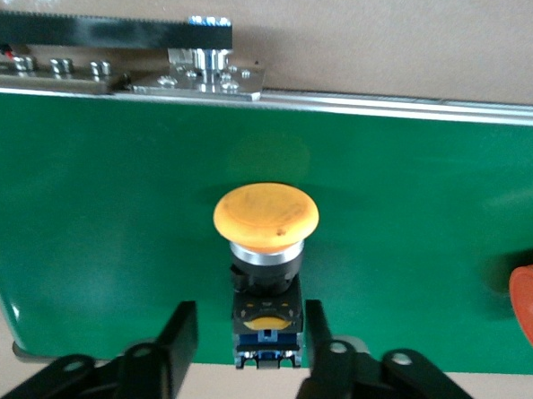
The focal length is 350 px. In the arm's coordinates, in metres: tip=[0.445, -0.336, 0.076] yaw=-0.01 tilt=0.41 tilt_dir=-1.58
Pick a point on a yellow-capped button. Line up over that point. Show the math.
Yellow-capped button: pixel (265, 217)
Where the gripper would land: (251, 319)
Gap right in the picture: about 0.008 m
Gap up in the picture: about 0.059 m
Picture right, in the arm's axes = (cos(yaw), sin(yaw)) = (cos(-0.01), sin(-0.01)) = (1.000, -0.010)
Picture up, in the arm's axes = (-sin(yaw), cos(yaw)) = (0.010, 1.000)
Move = gap right * picture right + gap up * picture up = 0.008 * (1.000, -0.010) + 0.059 * (0.010, 1.000) = (0.009, 0.059) m
New position = tip + move = (0.445, -0.336) + (0.009, 0.059) = (0.454, -0.277) m
Distance to move = sqrt(0.009^2 + 0.059^2) = 0.060 m
Lined up already (within 0.02 m)? 0.060 >= 0.02, so no
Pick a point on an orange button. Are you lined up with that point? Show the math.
Orange button: pixel (532, 282)
Where the gripper would land: (251, 319)
Gap right in the picture: about 0.126 m
Gap up in the picture: about 0.020 m
Picture right, in the arm's axes = (cos(yaw), sin(yaw)) = (cos(-0.01), sin(-0.01)) = (1.000, -0.010)
Picture up, in the arm's axes = (-sin(yaw), cos(yaw)) = (0.010, 1.000)
Move = gap right * picture right + gap up * picture up = 0.126 * (1.000, -0.010) + 0.020 * (0.010, 1.000) = (0.126, 0.019) m
New position = tip + move = (0.445, -0.336) + (0.126, 0.019) = (0.571, -0.317) m
Distance to move = sqrt(0.126^2 + 0.019^2) = 0.127 m
Lined up (within 0.02 m)? 0.127 >= 0.02, so no
